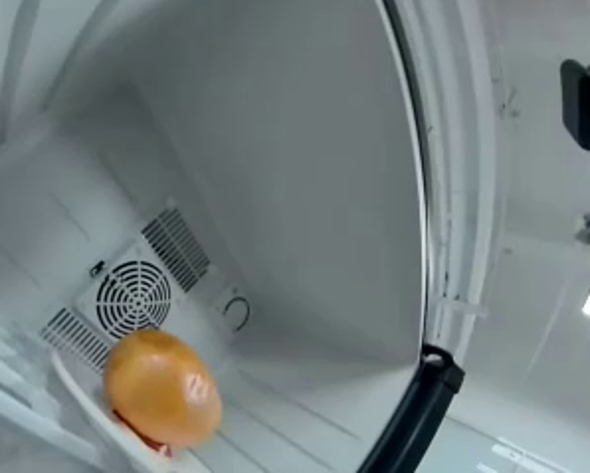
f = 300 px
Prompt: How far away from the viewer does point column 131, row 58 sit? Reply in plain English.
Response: Roughly 7.9 in.

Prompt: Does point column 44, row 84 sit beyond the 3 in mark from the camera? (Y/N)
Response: Y

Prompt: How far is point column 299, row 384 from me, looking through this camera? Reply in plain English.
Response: I'd say 12.7 in.

